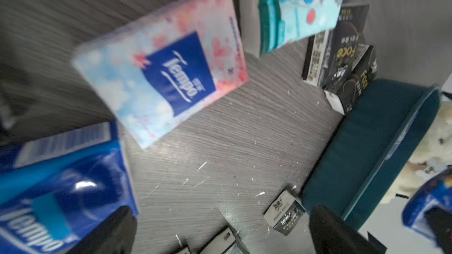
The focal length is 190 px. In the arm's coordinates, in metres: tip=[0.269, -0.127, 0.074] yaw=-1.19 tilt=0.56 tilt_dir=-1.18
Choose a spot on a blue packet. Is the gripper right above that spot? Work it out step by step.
Blue packet: pixel (28, 196)
Spot straight below the gripper: (174, 149)
Gap right in the image ≈ -0.069 m
Gap up in the image ≈ 0.023 m, ignoring height (the point only appears below the landing spot because of the viewpoint)
Image right, in the arm's axes = (cos(yaw), sin(yaw)) = (cos(-1.19), sin(-1.19)) = (0.372, -0.928)
Image up, in the arm's axes = (-sin(yaw), cos(yaw)) = (0.928, 0.372)
Move = gap right × image right + gap up × image up = -0.069 × (0.372, -0.928) + 0.023 × (0.928, 0.372) = (-0.004, 0.073) m
New position = tip + move = (0.269, -0.127) + (-0.004, 0.073) = (0.265, -0.054) m
Length of the move = √((-0.004)² + 0.073²) = 0.073 m
Lined up (within 0.02 m)? 0.073 ≥ 0.02, so no
